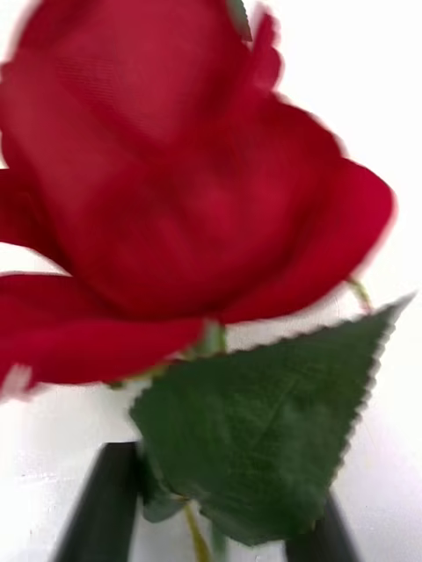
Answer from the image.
Question: Kindly provide the distance between the point at [379, 255] and the point at [102, 443]. [cm]
Answer: 12.4 cm

Question: Which sits in front relative to the camera, the point at [102, 443] or the point at [379, 255]?
Answer: the point at [102, 443]

Question: Is the point at [311, 32] further back in the scene than the point at [379, 412]?
Answer: yes

Question: distance camera the point at [346, 82]
[cm]
Answer: 14.7 cm

Question: How far back from the lens is the point at [374, 276]? [cm]
Answer: 13.7 cm

Question: In this picture, how far from the camera is the point at [360, 288]? [cm]
Answer: 13.8 cm

